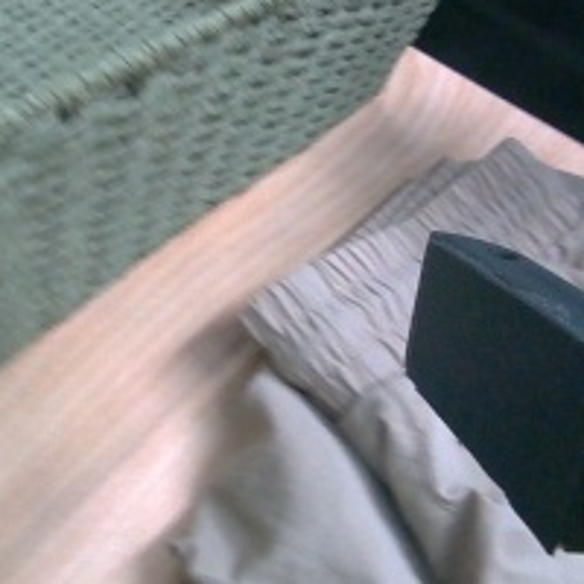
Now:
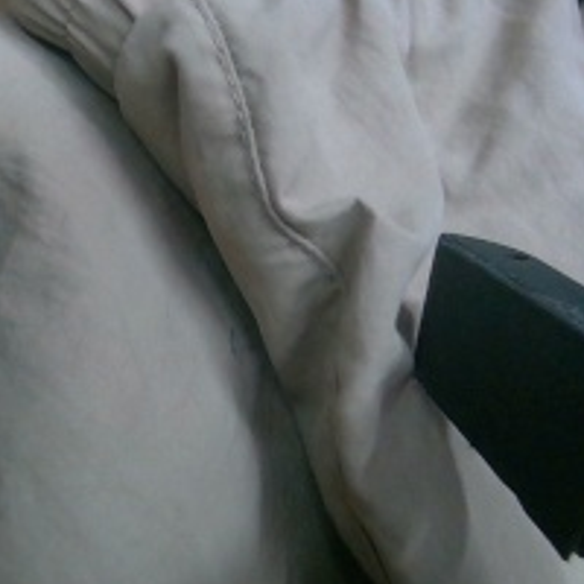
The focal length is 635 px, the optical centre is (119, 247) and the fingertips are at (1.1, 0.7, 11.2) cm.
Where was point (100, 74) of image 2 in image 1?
[332, 407]
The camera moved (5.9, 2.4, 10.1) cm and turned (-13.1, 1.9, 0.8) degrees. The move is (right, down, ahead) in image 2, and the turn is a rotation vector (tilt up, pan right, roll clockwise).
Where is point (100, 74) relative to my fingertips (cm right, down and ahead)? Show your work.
Same point in image 1: (332, 407)
Lens distortion: small
Corrected for the turn = (332, 407) rotated by (13.1, -1.9, -0.8) degrees = (304, 255)
Disparity in x = 304 - 100 = 204 px
Pixels from centre = 304 - 119 = 185 px
Depth = (focal length × move right - pixels from centre × move ahead) / disparity = (635 × 5.9 - 185 × 10.1) / 204 = (3746.5 - 1868.5) / 204 = 1878 / 204 = 9.2 cm
Right of the camera = (x - centre x) × depth / focal length = (100 - 119) × 9.2 / 635 = -0.3 cm
Down from the camera = (y - centre y) × depth / focal length = (74 - 247) × 9.2 / 635 = -2.5 cm
Offset = (right, down, depth) - fingertips = (-0.3, -2.5, 9.2) - (1.1, 0.7, 11.2) = (-1.4, -3.2, -2.0) cm
Between the fingers? no
